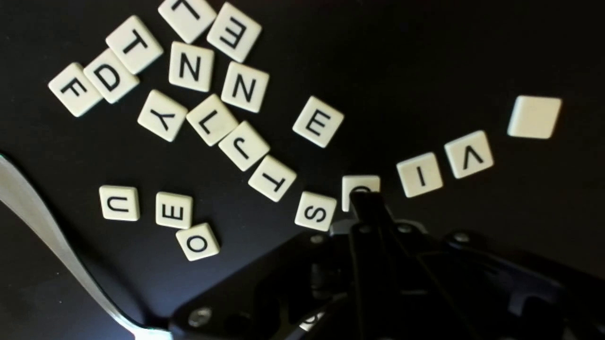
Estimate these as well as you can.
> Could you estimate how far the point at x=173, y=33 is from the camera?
Roughly 16 centimetres.
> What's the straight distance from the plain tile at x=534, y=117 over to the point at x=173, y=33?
Roughly 17 centimetres.
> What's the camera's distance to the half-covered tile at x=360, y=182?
Roughly 18 centimetres.
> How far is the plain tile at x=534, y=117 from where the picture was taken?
Roughly 16 centimetres.
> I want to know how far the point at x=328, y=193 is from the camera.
Roughly 18 centimetres.
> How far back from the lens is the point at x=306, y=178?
Roughly 18 centimetres.
